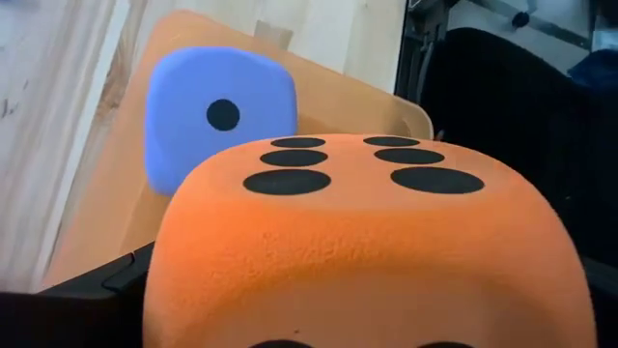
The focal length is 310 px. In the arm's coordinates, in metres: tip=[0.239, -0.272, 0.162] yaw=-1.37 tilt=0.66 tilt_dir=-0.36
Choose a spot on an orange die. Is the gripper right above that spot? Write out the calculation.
Orange die: at (367, 241)
Going straight down, the gripper lands at: (340, 231)
Gap right in the picture ≈ -0.018 m, after correcting for the viewing angle (in raw pixels, the point is right of the landing spot)
Gap up in the picture ≈ -0.003 m
Picture right, in the arm's axes = (cos(yaw), sin(yaw)) = (cos(-1.37), sin(-1.37)) = (0.199, -0.980)
Picture up, in the arm's axes = (-sin(yaw), cos(yaw)) = (0.980, 0.199)
Move = gap right × picture right + gap up × picture up = -0.018 × (0.199, -0.980) + (-0.003) × (0.980, 0.199) = (-0.007, 0.017) m
Goal = tip + move = (0.239, -0.272) + (-0.007, 0.017) = (0.232, -0.255) m
Distance to move = √((-0.007)² + 0.017²) = 0.018 m
Lined up (within 0.02 m)? 0.018 < 0.02, so yes
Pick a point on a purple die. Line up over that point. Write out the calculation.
Purple die: at (221, 115)
Going straight down, the gripper lands at: (340, 231)
Gap right in the picture ≈ -0.036 m
Gap up in the picture ≈ 0.063 m
Picture right, in the arm's axes = (cos(yaw), sin(yaw)) = (cos(-1.37), sin(-1.37)) = (0.199, -0.980)
Picture up, in the arm's axes = (-sin(yaw), cos(yaw)) = (0.980, 0.199)
Move = gap right × picture right + gap up × picture up = -0.036 × (0.199, -0.980) + 0.063 × (0.980, 0.199) = (0.055, 0.048) m
Goal = tip + move = (0.239, -0.272) + (0.055, 0.048) = (0.294, -0.224) m
Distance to move = √(0.055² + 0.048²) = 0.073 m
Lined up before the move (within 0.02 m)? 0.073 ≥ 0.02, so no
